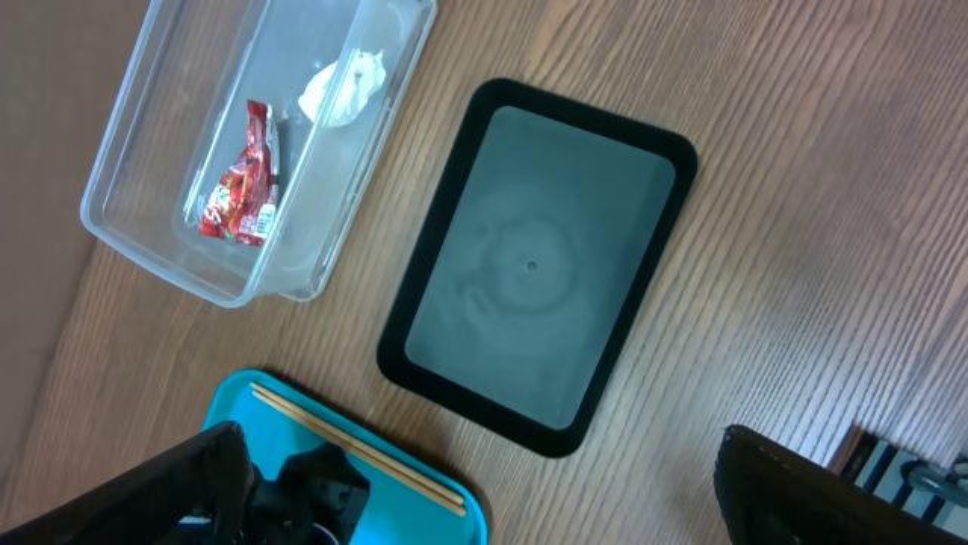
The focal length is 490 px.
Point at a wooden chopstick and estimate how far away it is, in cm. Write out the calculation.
Position in the image: (418, 482)
Edge pixels: (253, 390), (464, 508)
Span in the image = √((464 - 253)² + (508 - 390)²) = 242 px
True span ≈ 23.9 cm
Depth = focal length · true span / span in the image = 490 · 23.9 / 242 = 48.4 cm
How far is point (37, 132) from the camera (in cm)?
45.3
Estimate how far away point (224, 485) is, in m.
0.087
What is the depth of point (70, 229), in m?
0.521
